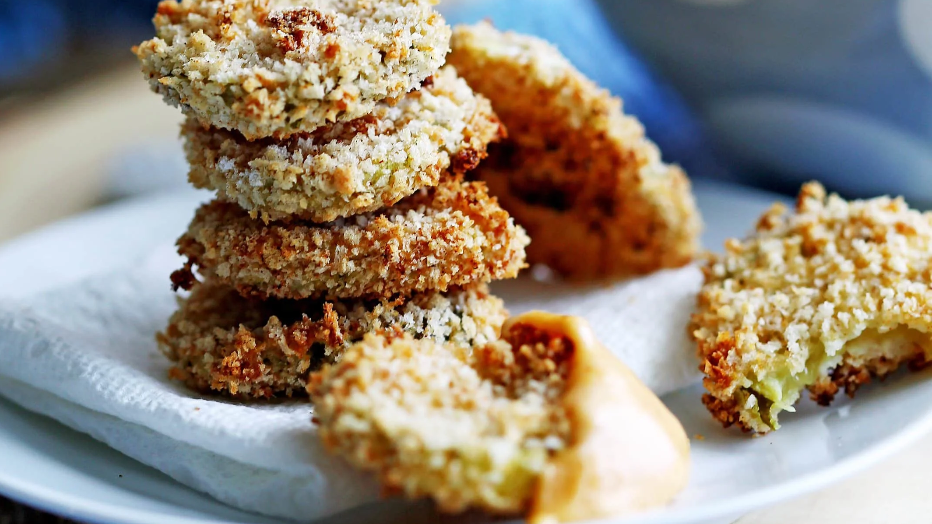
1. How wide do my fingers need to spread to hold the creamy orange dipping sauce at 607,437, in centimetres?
Around 1.7 cm.
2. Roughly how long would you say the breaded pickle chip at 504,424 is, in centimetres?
Around 4.9 cm.
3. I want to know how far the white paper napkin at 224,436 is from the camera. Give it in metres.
Around 0.318 m.
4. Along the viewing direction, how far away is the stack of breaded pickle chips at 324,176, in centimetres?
Around 31.9 cm.
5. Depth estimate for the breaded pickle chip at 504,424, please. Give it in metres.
Around 0.306 m.
